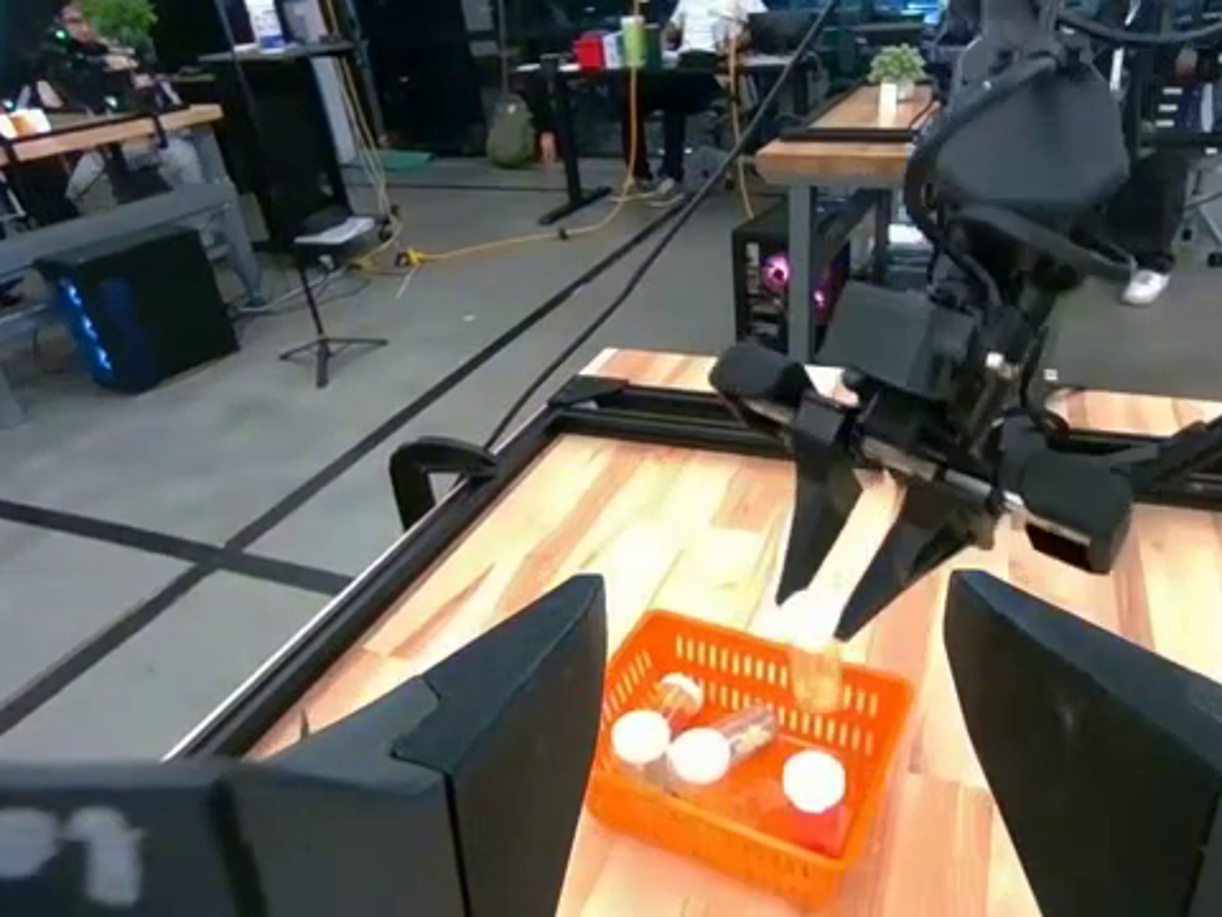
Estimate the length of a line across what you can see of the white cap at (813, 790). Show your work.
Actual size ~ 2.7 cm
Opposite edges: (813, 750), (813, 813)
Size in the image = 813 - 750 = 63 px
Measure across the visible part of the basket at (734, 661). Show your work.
Actual size ~ 11.4 cm
Opposite edges: (707, 862), (773, 643)
Size in the image = sqrt((773 - 707)**2 + (862 - 643)**2) = 229 px
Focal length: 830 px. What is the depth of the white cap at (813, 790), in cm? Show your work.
Depth = focal length * actual size / size in the image = 830 * 2.7 / 63 = 35.6 cm
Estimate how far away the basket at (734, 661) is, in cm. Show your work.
Depth = focal length * actual size / size in the image = 830 * 11.4 / 229 = 41.3 cm
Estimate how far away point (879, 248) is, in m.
3.046
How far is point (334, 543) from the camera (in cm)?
209.9
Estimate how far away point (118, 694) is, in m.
1.690
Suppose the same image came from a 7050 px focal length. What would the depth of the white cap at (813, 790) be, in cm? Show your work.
Depth = focal length * actual size / size in the image = 7050 * 2.7 / 63 = 302.1 cm
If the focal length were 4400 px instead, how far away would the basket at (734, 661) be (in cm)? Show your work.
Depth = focal length * actual size / size in the image = 4400 * 11.4 / 229 = 219.0 cm
